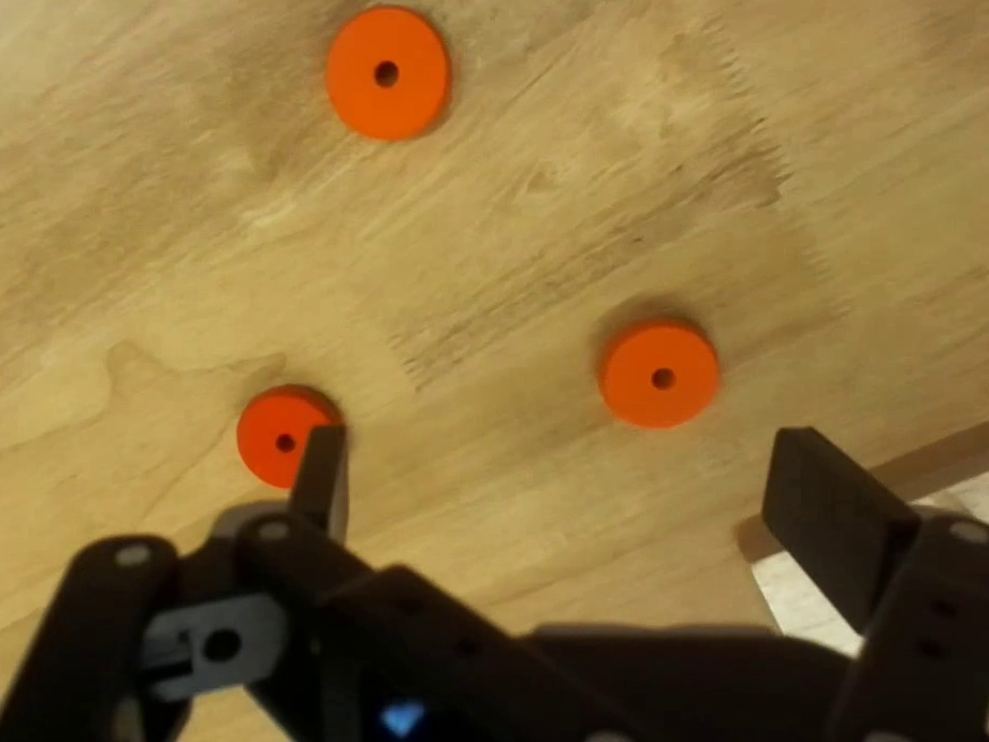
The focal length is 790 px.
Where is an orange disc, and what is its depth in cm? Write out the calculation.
Pixel: (389, 56)
Opposite edges: (325, 73), (450, 73)
Size in the image = 450 - 325 = 125 px
Actual size: about 3.6 cm
Distance from the camera = focal length * actual size / size in the image = 790 * 3.6 / 125 = 22.8 cm
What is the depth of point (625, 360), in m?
0.251
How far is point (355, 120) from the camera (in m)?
0.234
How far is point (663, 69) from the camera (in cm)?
23.2
